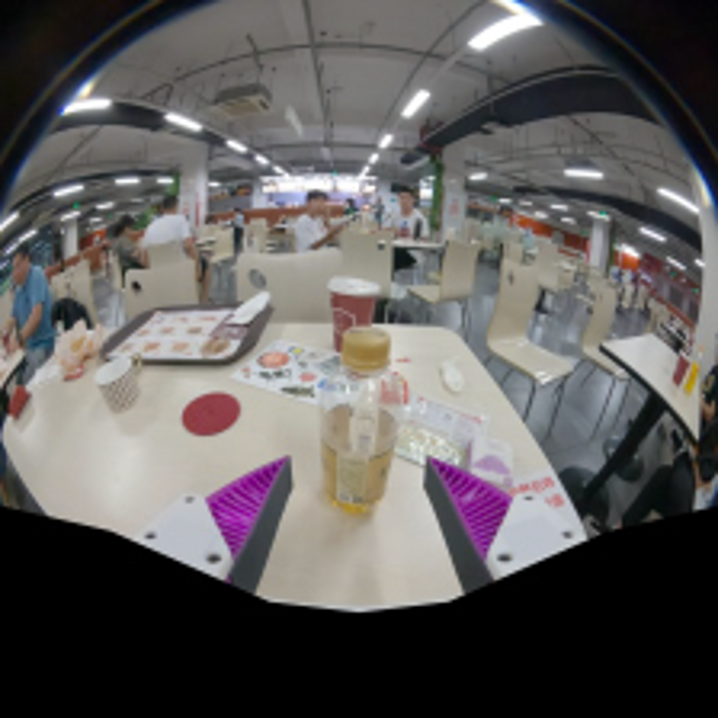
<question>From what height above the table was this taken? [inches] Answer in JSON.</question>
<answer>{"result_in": 10.0}</answer>
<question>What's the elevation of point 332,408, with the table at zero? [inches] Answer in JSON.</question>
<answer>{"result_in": 5.5}</answer>
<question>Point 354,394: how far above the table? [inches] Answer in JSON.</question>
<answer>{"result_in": 5.9}</answer>
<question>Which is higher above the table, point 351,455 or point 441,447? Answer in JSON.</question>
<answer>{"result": "point 351,455"}</answer>
